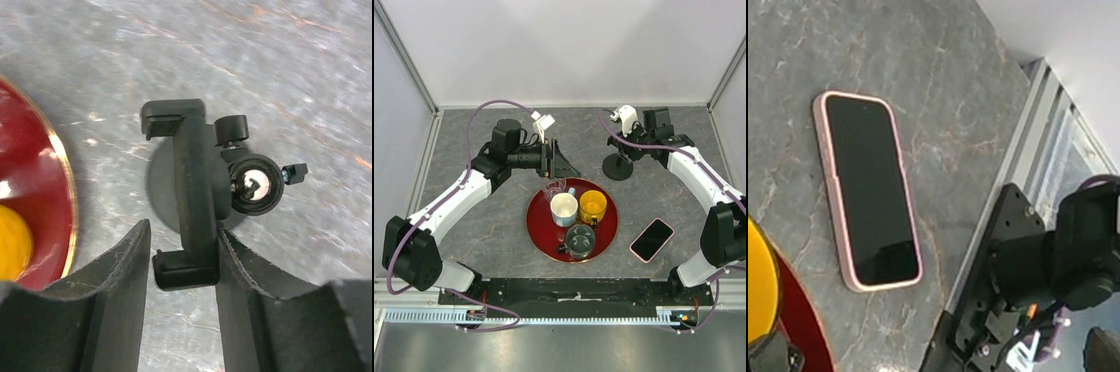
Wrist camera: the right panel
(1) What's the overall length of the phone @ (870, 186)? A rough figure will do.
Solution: From one end to the other, the phone @ (870, 186) is roughly 15 cm.
